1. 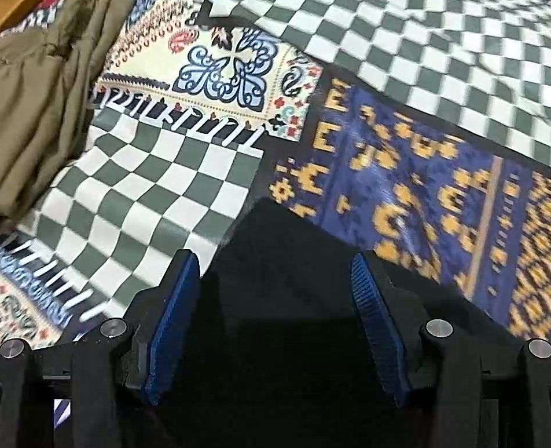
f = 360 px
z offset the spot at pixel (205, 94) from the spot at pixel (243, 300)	0.03 m.
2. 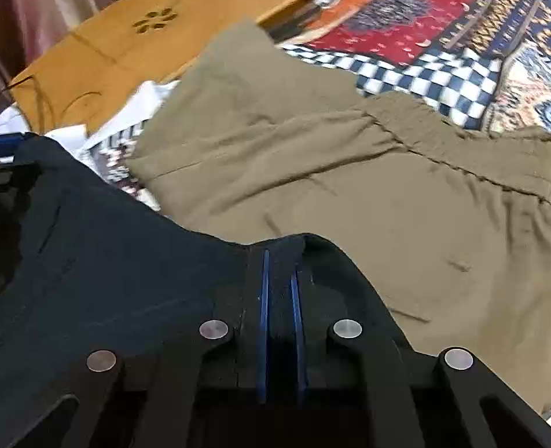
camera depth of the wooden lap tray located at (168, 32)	0.48 m.
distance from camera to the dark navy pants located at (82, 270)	0.17 m.
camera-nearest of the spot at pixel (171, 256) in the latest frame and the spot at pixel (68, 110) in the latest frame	The spot at pixel (171, 256) in the latest frame.
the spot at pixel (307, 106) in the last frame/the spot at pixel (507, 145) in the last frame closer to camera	The spot at pixel (507, 145) in the last frame.
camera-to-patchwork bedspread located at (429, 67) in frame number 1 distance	0.17 m.
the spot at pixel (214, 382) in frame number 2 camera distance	0.07 m.
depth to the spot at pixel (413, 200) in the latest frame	0.20 m.
